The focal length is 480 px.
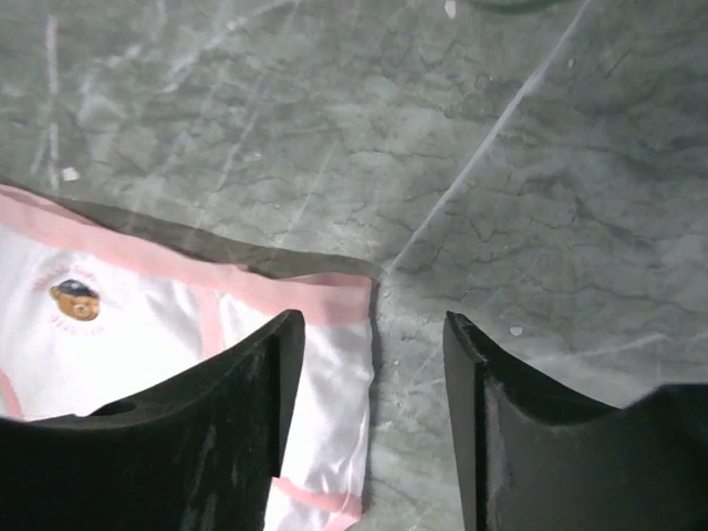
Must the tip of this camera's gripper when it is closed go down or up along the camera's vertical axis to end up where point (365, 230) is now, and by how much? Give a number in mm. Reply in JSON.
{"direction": "up", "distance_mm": 31}

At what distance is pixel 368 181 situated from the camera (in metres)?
0.171

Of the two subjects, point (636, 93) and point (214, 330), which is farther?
point (214, 330)

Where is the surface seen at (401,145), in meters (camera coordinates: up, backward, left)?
(0.041, -0.163, -0.016)

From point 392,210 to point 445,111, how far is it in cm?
3.8

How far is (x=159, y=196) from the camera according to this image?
207mm

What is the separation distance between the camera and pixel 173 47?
18.5cm

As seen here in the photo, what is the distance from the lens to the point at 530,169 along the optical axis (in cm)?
14.9

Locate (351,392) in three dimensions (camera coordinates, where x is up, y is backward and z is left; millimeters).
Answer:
(-49, -187, 1)

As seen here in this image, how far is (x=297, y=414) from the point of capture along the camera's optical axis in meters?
0.196

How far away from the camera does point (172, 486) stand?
68 mm

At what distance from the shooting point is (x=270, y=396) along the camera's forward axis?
12.1 centimetres

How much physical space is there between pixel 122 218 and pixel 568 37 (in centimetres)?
19.0

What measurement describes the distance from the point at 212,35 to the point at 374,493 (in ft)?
0.640

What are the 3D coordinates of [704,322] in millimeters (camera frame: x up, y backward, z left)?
(-18, -142, -110)

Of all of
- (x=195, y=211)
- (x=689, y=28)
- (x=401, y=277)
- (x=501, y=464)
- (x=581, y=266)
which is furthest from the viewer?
(x=195, y=211)

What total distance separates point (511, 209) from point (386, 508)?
140 mm

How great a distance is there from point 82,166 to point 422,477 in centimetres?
19.8

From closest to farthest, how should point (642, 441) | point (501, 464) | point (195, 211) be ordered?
point (642, 441), point (501, 464), point (195, 211)

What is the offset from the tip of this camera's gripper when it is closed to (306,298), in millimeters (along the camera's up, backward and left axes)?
(5, -38, 24)

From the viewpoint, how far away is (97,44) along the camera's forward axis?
198 millimetres

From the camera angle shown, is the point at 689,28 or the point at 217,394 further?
the point at 689,28

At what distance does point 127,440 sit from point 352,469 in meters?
0.159

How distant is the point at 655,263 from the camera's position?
143 mm

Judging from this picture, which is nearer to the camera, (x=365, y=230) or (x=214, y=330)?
(x=365, y=230)

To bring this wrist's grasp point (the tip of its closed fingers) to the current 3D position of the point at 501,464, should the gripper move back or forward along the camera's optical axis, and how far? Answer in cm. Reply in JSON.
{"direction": "back", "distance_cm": 7.0}

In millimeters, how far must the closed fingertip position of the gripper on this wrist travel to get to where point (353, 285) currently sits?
37
